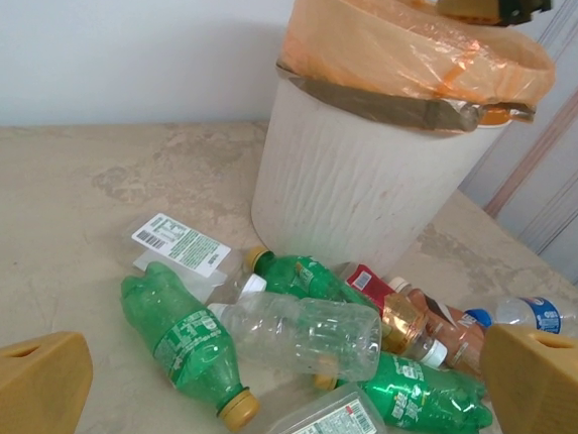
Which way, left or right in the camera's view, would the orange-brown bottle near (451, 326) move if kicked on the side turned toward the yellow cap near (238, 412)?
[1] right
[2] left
1

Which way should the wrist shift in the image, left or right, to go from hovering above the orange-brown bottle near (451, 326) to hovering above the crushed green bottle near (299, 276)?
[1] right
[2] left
2

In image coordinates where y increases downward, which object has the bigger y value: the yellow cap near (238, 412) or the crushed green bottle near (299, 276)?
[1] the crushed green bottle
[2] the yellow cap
2

